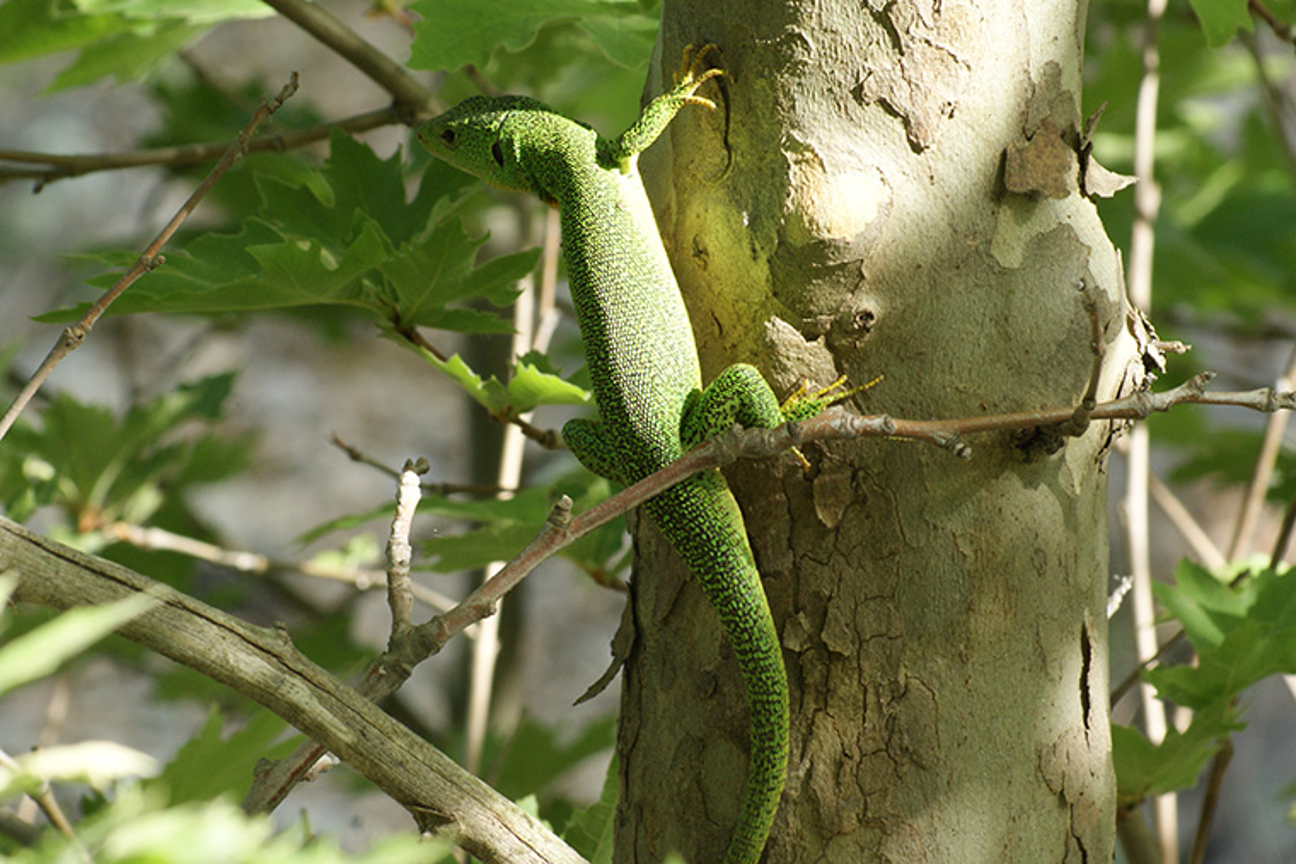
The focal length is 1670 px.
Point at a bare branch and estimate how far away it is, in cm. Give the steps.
Location: (403, 547)
Edge pixels: (394, 639), (410, 460)
Size in the image = sqrt((410 - 394)**2 + (639 - 460)**2) = 180 px
Real size ~ 3.8 cm
Depth = focal length * real size / size in the image = 1670 * 3.8 / 180 = 35.3 cm
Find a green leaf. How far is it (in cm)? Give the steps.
Location: (338, 253)
Edge pixels: (41, 317), (536, 253)
Size in the image = sqrt((536 - 41)**2 + (317 - 253)**2) = 499 px
Real size ~ 13.5 cm
Depth = focal length * real size / size in the image = 1670 * 13.5 / 499 = 45.2 cm
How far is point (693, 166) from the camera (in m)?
0.390
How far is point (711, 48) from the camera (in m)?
0.382
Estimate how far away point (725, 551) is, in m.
0.379
